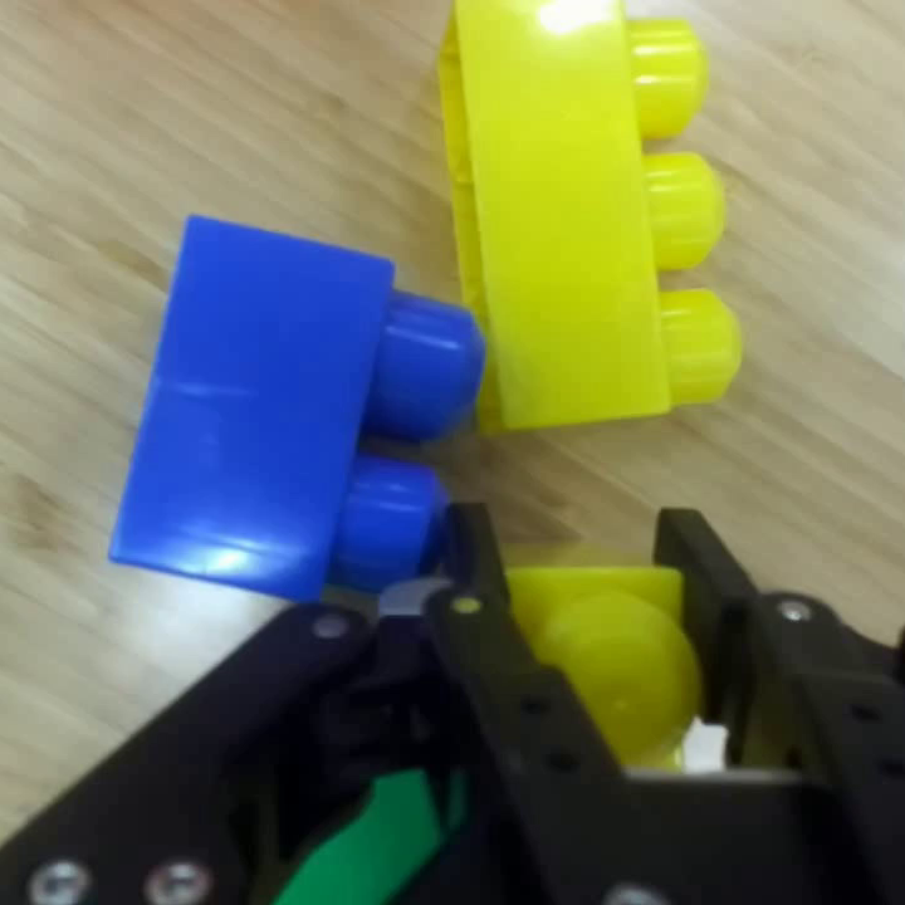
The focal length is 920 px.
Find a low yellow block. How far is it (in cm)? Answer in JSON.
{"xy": [566, 226], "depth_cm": 19.5}
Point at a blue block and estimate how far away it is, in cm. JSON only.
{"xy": [250, 415], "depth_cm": 16.4}
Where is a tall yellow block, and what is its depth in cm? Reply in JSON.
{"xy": [621, 673], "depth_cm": 13.8}
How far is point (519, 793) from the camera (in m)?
0.08
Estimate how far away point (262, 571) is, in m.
0.16
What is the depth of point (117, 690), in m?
0.22
